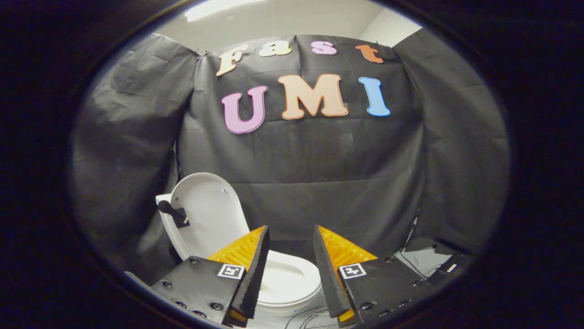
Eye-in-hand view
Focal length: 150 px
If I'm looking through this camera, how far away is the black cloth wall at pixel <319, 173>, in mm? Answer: 717
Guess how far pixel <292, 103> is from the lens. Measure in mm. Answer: 670
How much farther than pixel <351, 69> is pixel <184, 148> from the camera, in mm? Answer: 139
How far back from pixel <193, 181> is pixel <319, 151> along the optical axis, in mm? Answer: 271
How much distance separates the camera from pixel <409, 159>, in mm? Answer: 661
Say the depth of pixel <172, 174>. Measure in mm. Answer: 686
